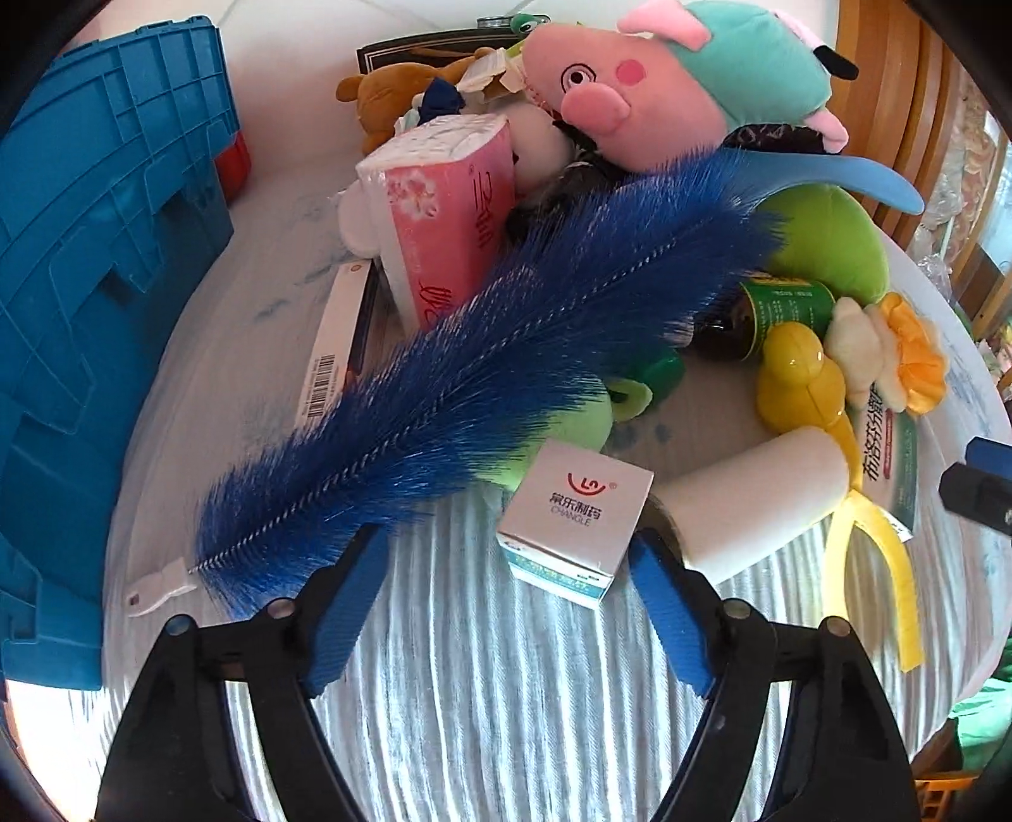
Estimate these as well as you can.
[request] Should I advise someone starting from the barcode to search to the left in the image for the blue feather duster?
[reply] No
[request] If the blue feather duster stays put and the barcode is nudged so they touch, which way is the barcode nudged, right or left, as the camera sees it?
[reply] Right
